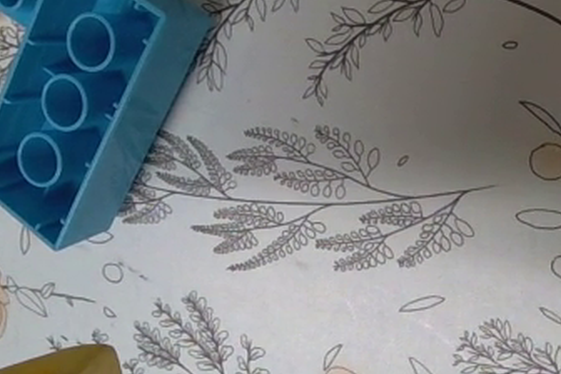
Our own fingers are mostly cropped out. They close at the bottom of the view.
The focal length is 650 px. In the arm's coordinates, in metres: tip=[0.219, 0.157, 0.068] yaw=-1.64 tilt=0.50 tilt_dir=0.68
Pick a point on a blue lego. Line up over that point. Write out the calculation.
Blue lego: at (112, 40)
Spot straight below the gripper: (433, 261)
Gap right in the picture ≈ -0.064 m
Gap up in the picture ≈ 0.051 m
Picture right, in the arm's axes = (cos(yaw), sin(yaw)) = (cos(-1.64), sin(-1.64)) = (-0.069, -0.998)
Picture up, in the arm's axes = (-sin(yaw), cos(yaw)) = (0.998, -0.069)
Move = gap right × picture right + gap up × picture up = -0.064 × (-0.069, -0.998) + 0.051 × (0.998, -0.069) = (0.055, 0.060) m
Goal = tip + move = (0.219, 0.157) + (0.055, 0.060) = (0.274, 0.217) m
Length of the move = √(0.055² + 0.060²) = 0.081 m
Lined up to begin with (within 0.02 m)? 0.081 ≥ 0.02, so no
